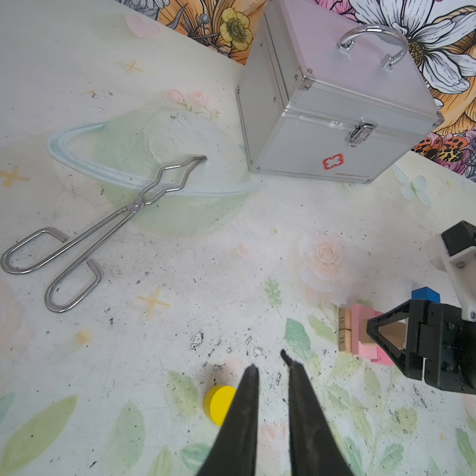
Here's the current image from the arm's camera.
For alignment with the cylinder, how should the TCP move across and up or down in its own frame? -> Left by 0.049 meters and down by 0.155 meters.
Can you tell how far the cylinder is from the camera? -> 0.245 meters.
